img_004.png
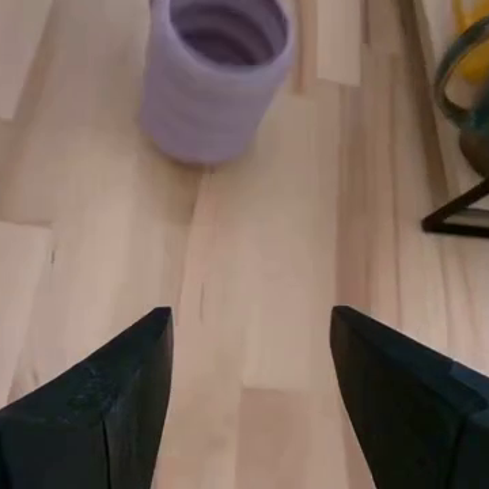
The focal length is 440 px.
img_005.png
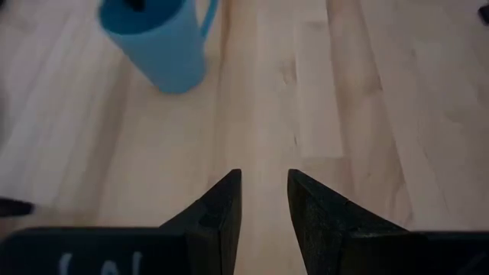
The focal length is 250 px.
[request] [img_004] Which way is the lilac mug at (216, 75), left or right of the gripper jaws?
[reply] Left!
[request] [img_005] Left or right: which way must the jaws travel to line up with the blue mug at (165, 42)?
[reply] Going by the photo, left.
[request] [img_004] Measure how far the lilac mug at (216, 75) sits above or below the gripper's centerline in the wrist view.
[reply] Should be 2 in up.
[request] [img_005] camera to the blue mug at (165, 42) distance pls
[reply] Looks like 9 in.
